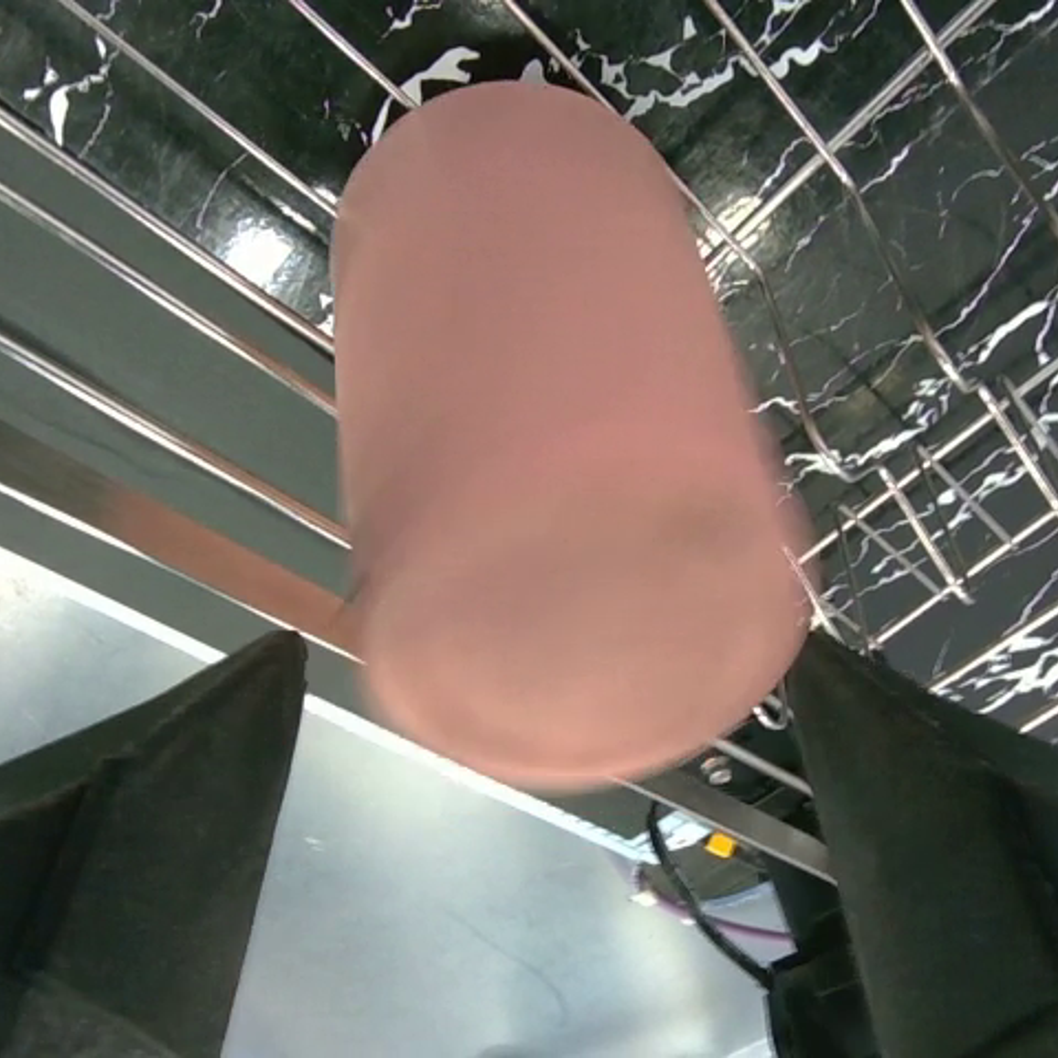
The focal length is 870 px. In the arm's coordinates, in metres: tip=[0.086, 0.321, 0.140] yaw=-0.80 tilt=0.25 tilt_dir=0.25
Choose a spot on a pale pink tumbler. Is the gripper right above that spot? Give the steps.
Pale pink tumbler: at (543, 243)
Where the gripper would land: (492, 332)
Offset right in the picture ≈ 0.006 m
Offset up in the picture ≈ 0.057 m
Picture right, in the arm's axes = (cos(yaw), sin(yaw)) = (cos(-0.80), sin(-0.80)) = (0.697, -0.717)
Picture up, in the arm's axes = (-sin(yaw), cos(yaw)) = (0.717, 0.697)
Move = offset right × picture right + offset up × picture up = 0.006 × (0.697, -0.717) + 0.057 × (0.717, 0.697) = (0.045, 0.035) m
New position = tip + move = (0.086, 0.321) + (0.045, 0.035) = (0.131, 0.356) m
Distance to move = √(0.045² + 0.035²) = 0.057 m
Lined up (within 0.02 m)? 0.057 ≥ 0.02, so no
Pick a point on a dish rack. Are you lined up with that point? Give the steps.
Dish rack: at (902, 512)
Where the gripper would land: (492, 332)
Offset right in the picture ≈ 0.151 m
Offset up in the picture ≈ -0.085 m
Picture right, in the arm's axes = (cos(yaw), sin(yaw)) = (cos(-0.80), sin(-0.80)) = (0.697, -0.717)
Picture up, in the arm's axes = (-sin(yaw), cos(yaw)) = (0.717, 0.697)
Move = offset right × picture right + offset up × picture up = 0.151 × (0.697, -0.717) + (-0.085) × (0.717, 0.697) = (0.044, -0.168) m
New position = tip + move = (0.086, 0.321) + (0.044, -0.168) = (0.130, 0.153) m
Distance to move = √(0.044² + (-0.168)²) = 0.174 m
Lined up (within 0.02 m)? 0.174 ≥ 0.02, so no
